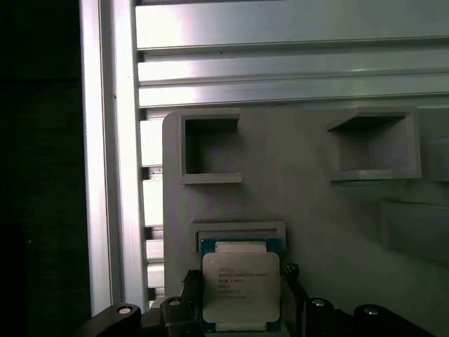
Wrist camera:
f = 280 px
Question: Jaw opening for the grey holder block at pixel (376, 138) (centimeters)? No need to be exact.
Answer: 5cm

